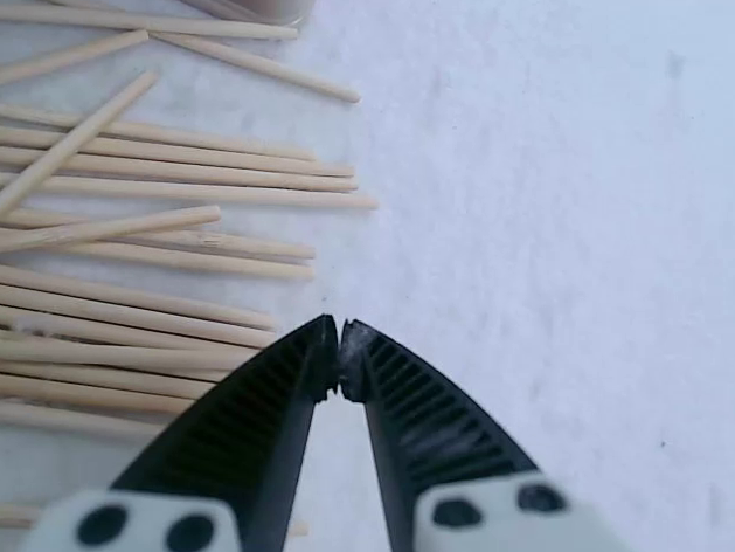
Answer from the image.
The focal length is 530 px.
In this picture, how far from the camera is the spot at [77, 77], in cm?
roughly 19.6 cm
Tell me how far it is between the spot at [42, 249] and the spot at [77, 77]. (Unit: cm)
roughly 6.8 cm
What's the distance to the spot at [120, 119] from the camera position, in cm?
roughly 20.1 cm
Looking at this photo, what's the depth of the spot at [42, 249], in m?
roughly 0.175 m
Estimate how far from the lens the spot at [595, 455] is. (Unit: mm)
roughly 215 mm
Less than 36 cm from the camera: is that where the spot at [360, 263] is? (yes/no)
yes
